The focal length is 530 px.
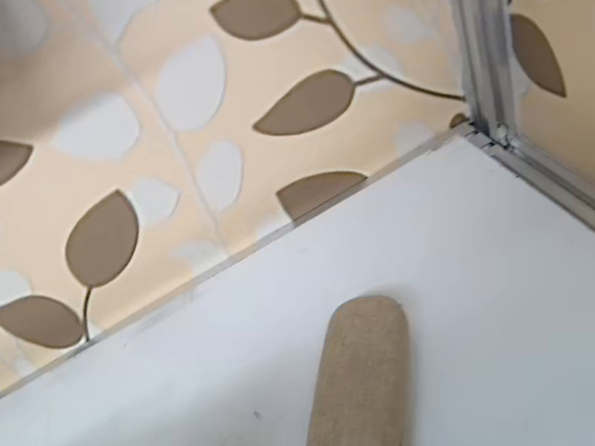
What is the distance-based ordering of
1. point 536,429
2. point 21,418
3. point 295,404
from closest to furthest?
point 536,429
point 295,404
point 21,418

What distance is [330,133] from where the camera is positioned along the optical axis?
1.935 feet

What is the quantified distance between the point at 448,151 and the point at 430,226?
0.337ft

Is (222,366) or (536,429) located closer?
(536,429)

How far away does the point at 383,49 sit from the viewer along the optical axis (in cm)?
56.6

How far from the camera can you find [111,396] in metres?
0.51

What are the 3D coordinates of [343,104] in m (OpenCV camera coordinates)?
(0.044, -0.114, 0.580)

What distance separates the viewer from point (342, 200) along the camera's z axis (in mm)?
591

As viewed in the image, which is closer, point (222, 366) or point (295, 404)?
point (295, 404)

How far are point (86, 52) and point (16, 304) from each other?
26.6 centimetres

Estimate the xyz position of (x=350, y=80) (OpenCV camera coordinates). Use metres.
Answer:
(0.051, -0.135, 0.570)

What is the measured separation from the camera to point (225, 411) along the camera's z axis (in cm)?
43.9

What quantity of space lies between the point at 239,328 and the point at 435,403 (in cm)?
20.2

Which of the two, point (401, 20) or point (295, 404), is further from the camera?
point (401, 20)

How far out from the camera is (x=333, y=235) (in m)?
0.56

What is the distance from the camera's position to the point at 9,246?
0.51 m

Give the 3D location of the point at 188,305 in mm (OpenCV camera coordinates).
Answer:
(-122, 85, 567)

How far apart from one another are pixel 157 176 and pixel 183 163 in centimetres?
3.0

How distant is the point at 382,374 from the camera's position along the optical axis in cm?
36.7

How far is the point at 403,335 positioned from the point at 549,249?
0.13 meters

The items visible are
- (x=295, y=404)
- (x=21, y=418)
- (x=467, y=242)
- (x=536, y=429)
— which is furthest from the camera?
(x=21, y=418)

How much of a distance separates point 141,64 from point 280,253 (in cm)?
22.5

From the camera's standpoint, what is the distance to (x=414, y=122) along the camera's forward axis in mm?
614
